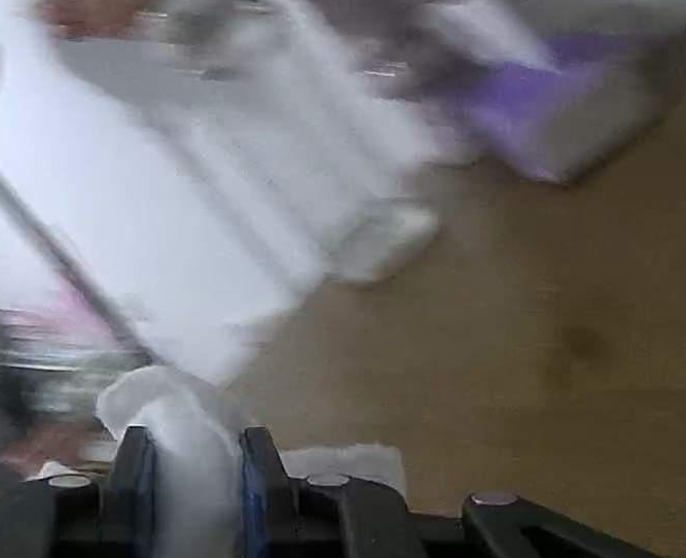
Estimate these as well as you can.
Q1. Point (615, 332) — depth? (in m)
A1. Point (615, 332) sits about 0.339 m away.

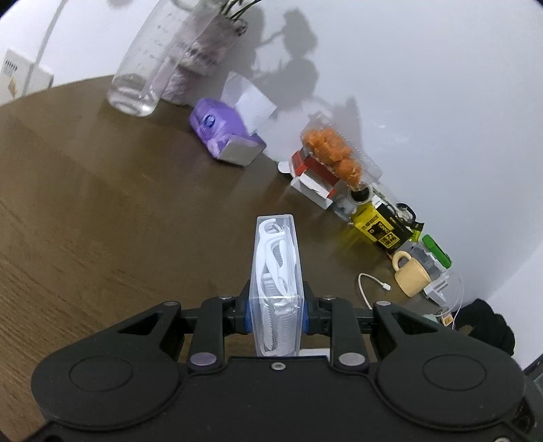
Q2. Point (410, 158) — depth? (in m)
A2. Point (410, 158) sits about 0.689 m away.

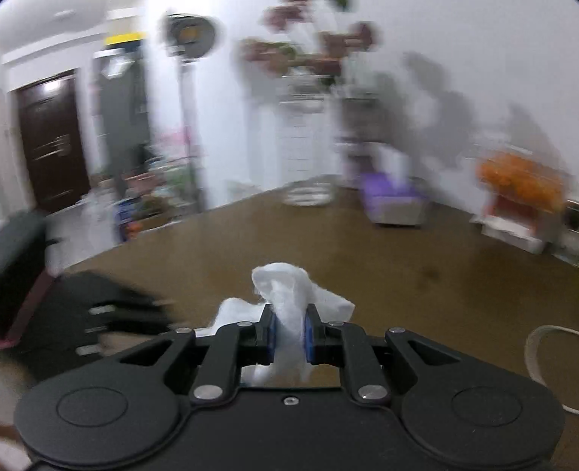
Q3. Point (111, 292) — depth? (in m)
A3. Point (111, 292) sits about 0.186 m away.

